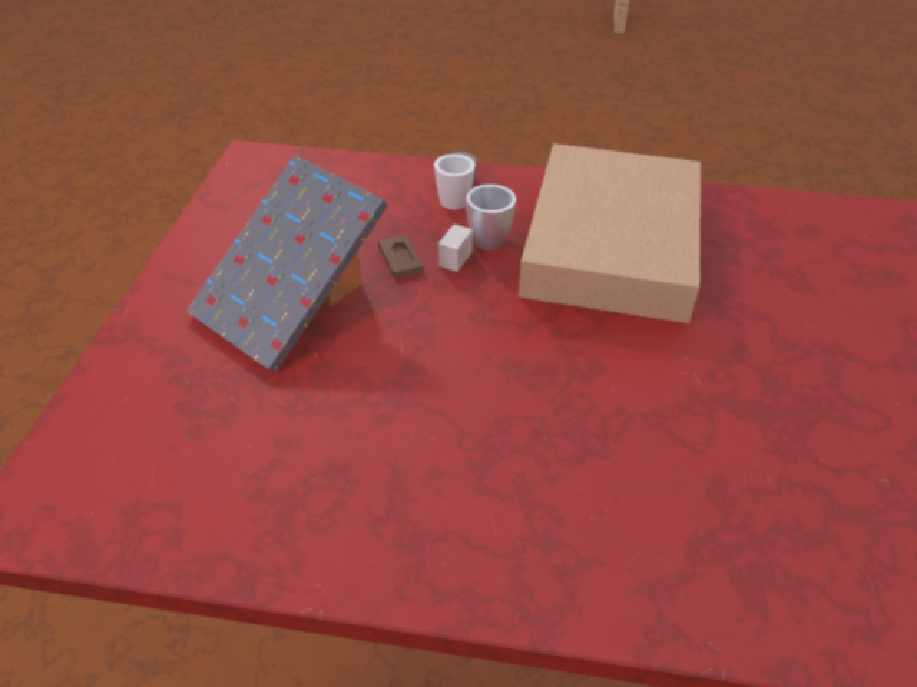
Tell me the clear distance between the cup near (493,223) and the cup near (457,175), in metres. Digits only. 0.039
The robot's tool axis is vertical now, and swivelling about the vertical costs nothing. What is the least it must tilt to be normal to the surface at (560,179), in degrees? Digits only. 0
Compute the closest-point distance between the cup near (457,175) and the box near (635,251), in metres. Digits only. 0.084
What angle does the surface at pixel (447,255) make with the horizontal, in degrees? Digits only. 90
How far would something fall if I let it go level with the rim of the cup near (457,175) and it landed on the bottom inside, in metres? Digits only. 0.050
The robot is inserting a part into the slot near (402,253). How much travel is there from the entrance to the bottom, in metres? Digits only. 0.006
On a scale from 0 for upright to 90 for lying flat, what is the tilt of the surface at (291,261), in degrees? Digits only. 58
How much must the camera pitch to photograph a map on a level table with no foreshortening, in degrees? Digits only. 45
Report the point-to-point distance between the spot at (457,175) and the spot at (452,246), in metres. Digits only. 0.115
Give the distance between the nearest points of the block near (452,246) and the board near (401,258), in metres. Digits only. 0.020
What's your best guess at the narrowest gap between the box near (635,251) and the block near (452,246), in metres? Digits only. 0.065
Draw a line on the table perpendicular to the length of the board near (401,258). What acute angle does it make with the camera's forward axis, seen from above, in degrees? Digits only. 69
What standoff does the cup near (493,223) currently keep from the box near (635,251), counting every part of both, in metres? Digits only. 0.023
